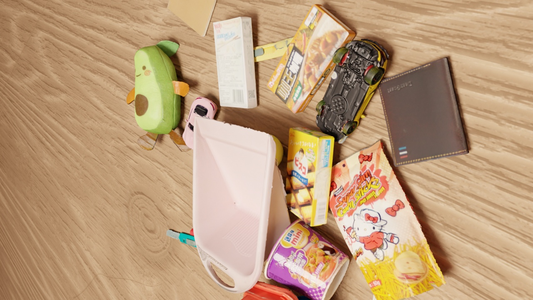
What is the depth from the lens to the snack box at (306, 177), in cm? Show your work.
Edge pixels: (317, 131), (310, 226)
Actual size across the view ~ 15.0 cm
Apparent size = sqrt((317 - 310)**2 + (226 - 131)**2) = 95 px
Focal length ~ 380 px
Depth = focal length * actual size / apparent size = 380 * 15.0 / 95 = 60.0 cm
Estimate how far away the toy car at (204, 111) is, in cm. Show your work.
Edge pixels: (209, 99), (186, 145)
Actual size across the view ~ 10.6 cm
Apparent size = sqrt((209 - 186)**2 + (145 - 99)**2) = 51 px
Depth = focal length * actual size / apparent size = 380 * 10.6 / 51 = 79.0 cm
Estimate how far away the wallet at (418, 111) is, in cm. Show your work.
Edge pixels: (416, 67), (435, 159)
Actual size across the view ~ 12.2 cm
Apparent size = sqrt((435 - 416)**2 + (159 - 67)**2) = 94 px
Depth = focal length * actual size / apparent size = 380 * 12.2 / 94 = 49.3 cm
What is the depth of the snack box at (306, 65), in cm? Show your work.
Edge pixels: (337, 18), (281, 100)
Actual size across the view ~ 15.5 cm
Apparent size = sqrt((337 - 281)**2 + (100 - 18)**2) = 99 px
Depth = focal length * actual size / apparent size = 380 * 15.5 / 99 = 59.5 cm
